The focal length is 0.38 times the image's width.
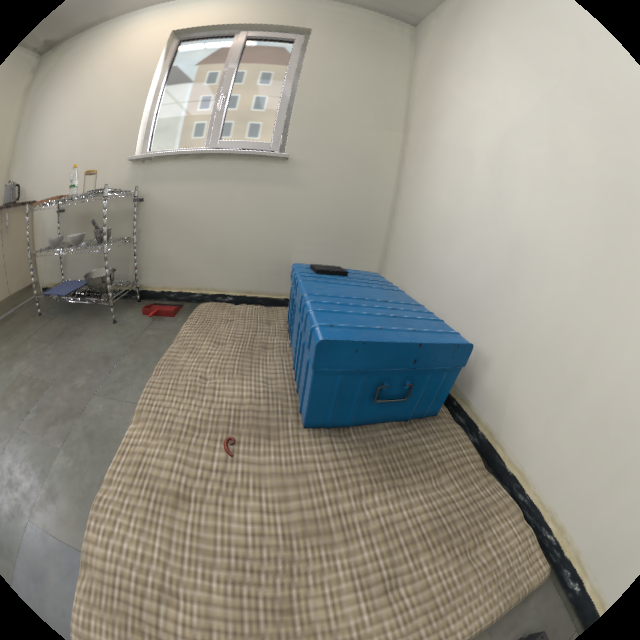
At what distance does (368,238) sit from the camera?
1685 millimetres

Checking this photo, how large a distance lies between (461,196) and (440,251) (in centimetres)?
30.9

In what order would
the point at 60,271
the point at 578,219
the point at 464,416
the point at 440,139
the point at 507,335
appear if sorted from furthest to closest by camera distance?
the point at 60,271
the point at 440,139
the point at 464,416
the point at 507,335
the point at 578,219

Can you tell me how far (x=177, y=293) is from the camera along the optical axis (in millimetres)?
1588

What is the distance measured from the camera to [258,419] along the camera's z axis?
29.01 inches

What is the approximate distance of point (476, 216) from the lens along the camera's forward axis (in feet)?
2.817

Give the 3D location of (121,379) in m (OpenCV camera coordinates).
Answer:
(-0.865, 0.259, 0.808)

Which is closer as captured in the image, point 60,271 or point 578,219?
point 578,219

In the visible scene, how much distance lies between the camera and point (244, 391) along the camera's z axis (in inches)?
33.12

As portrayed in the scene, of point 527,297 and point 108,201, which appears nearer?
point 527,297

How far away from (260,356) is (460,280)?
97.2 cm

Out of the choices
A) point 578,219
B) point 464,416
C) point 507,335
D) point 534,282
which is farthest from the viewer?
point 464,416

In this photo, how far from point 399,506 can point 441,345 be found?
18.91 inches

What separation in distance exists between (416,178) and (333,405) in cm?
142.0

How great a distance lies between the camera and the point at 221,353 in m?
1.042

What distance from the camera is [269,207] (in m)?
1.481

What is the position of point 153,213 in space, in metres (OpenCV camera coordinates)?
(-1.153, -0.738, 1.323)

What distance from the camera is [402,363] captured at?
0.679m

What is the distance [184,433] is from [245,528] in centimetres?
34.4

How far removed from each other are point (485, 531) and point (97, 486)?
1.107 m

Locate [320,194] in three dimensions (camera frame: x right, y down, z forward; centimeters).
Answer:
(0.3, -83.7, 149.9)

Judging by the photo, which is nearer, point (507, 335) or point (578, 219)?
point (578, 219)

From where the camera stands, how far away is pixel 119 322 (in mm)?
1203
